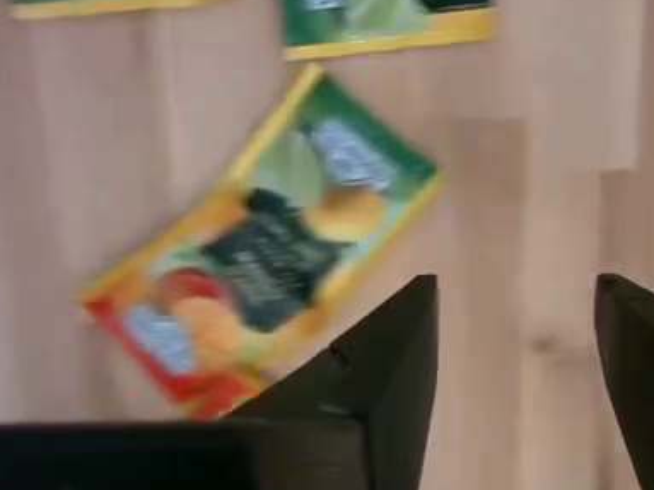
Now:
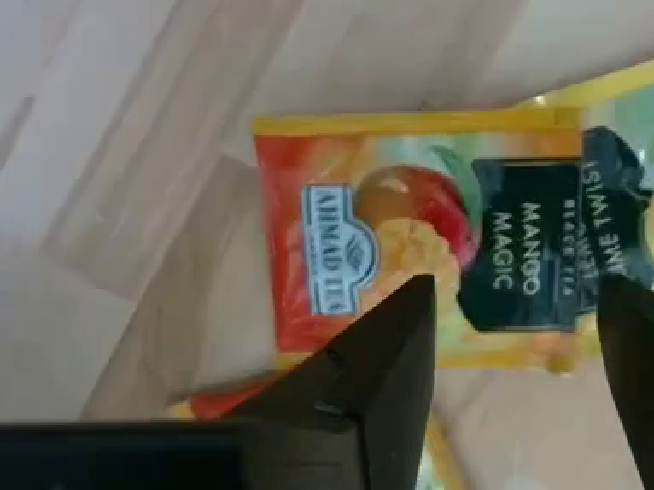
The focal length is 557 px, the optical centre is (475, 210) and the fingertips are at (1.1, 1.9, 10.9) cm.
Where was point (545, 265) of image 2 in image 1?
[274, 279]
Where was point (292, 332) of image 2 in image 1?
[177, 390]
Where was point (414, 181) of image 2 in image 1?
[175, 278]
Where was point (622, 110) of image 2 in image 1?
[256, 172]
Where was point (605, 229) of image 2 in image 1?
[292, 241]
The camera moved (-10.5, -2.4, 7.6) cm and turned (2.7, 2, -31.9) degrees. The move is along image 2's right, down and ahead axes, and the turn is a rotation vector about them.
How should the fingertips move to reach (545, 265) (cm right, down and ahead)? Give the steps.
Same point in image 1: (274, 279)
Lens distortion: small
With the camera's turn undone = (274, 279) rotated by (-2.7, -2, 31.9) degrees = (239, 181)
Shift in x = 239 − 545 = -306 px
Pixels from centre = 239 − 475 = -236 px
Depth = (focal length × move right − pixels from centre × move ahead) ÷ shift = (557 × (-10.5) − (-236) × 7.6) ÷ (-306) = (-5848.5 − (-1793.6)) ÷ (-306) = -4054.9 ÷ (-306) = 13.3 cm
Right of the camera = (x − centre x) × depth ÷ focal length = (545 − 475) × 13.3 ÷ 557 = 1.7 cm
Down from the camera = (y − centre y) × depth ÷ focal length = (265 − 210) × 13.3 ÷ 557 = 1.3 cm
From the fingertips = (right, down, depth) − fingertips = (1.7, 1.3, 13.3) − (1.1, 1.9, 10.9) = (0.6, -0.6, 2.4) cm
Between the fingers? no
